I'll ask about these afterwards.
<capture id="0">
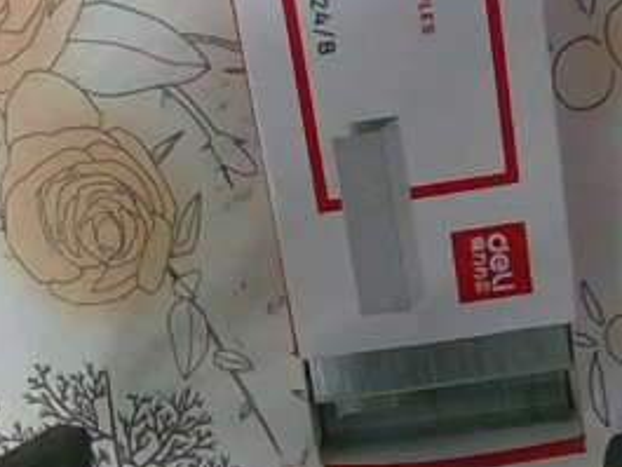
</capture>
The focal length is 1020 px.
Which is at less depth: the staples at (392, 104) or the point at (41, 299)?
the staples at (392, 104)
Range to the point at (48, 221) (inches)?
5.9 inches
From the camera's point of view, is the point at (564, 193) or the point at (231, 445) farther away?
the point at (231, 445)
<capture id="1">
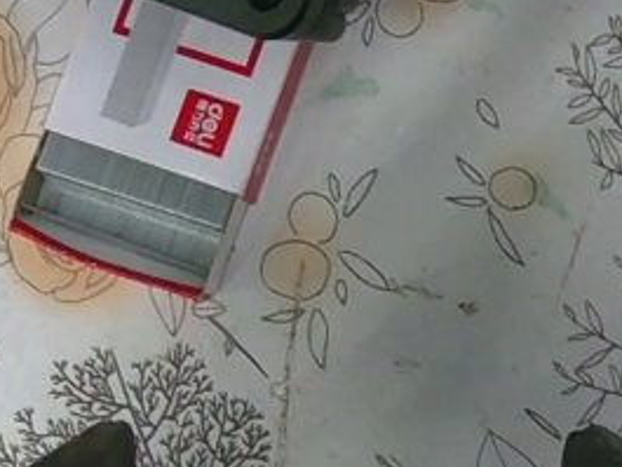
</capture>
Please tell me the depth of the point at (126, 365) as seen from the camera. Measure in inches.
7.3 inches
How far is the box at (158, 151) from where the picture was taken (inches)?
7.1 inches
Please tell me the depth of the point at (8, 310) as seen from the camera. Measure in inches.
7.5 inches
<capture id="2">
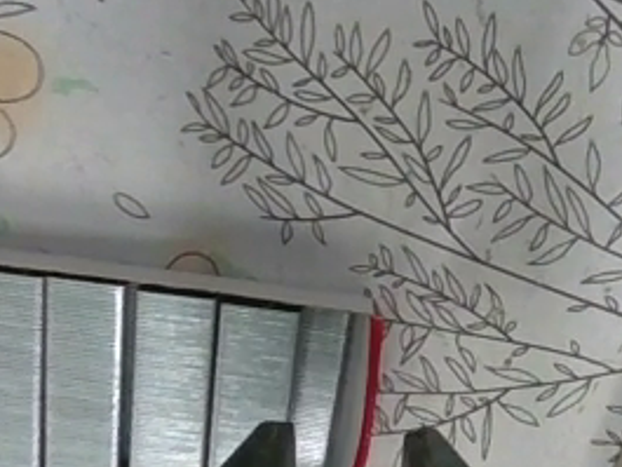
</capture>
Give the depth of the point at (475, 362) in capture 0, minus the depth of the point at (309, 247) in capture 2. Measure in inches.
-0.9 inches
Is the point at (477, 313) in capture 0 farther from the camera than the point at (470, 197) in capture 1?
no
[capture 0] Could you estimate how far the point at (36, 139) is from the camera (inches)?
5.8 inches
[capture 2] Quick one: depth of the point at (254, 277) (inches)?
6.4 inches
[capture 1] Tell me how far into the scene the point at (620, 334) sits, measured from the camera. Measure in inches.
7.0 inches
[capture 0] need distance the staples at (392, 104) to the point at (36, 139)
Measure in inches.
2.1 inches
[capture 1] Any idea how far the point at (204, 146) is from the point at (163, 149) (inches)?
0.3 inches
